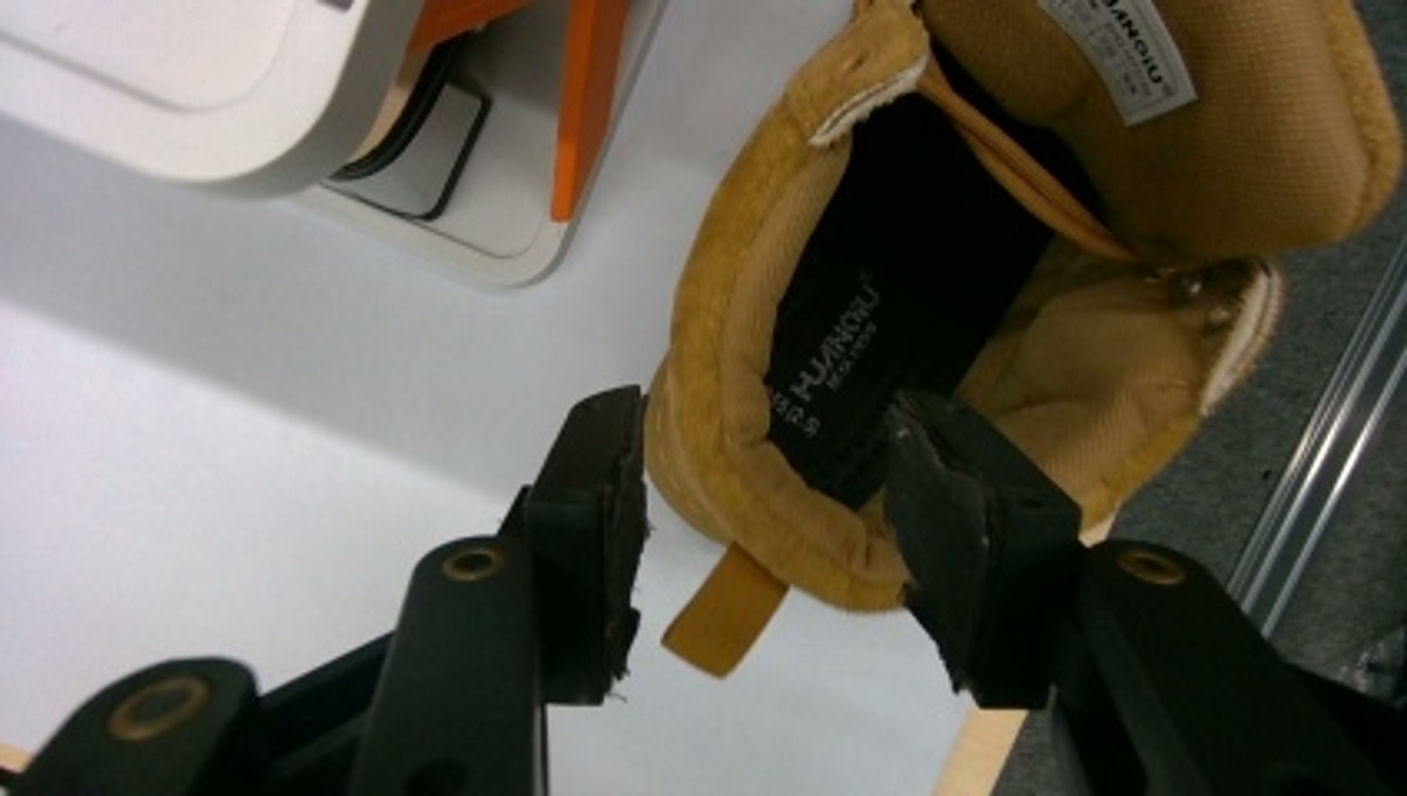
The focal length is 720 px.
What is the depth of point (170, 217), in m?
0.263
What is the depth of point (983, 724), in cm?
28.9
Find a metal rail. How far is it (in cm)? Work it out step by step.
Pixel: (1329, 449)
Opposite edges: (1311, 422), (1365, 449)
Apparent span = √((1365 - 1311)² + (449 - 422)²) = 60 px
Real span ≈ 7.8 cm
Depth = focal length · real span / apparent span = 720 · 7.8 / 60 = 93.6 cm
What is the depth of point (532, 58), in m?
0.254
